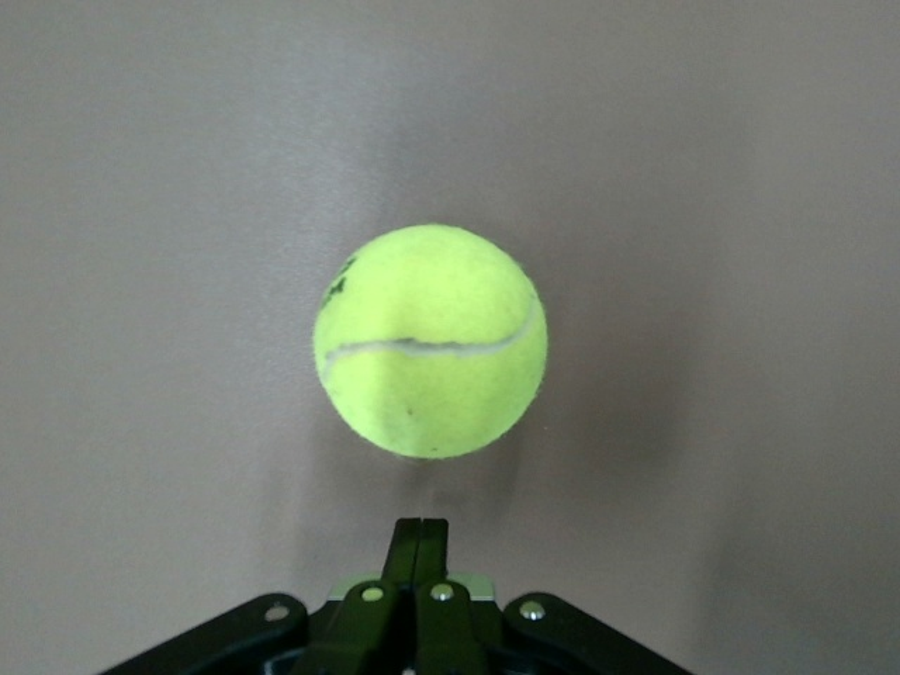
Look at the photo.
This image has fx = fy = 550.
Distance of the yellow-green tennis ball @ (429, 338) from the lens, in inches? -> roughly 5.0in
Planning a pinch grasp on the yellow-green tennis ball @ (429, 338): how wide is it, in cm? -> roughly 5.9cm
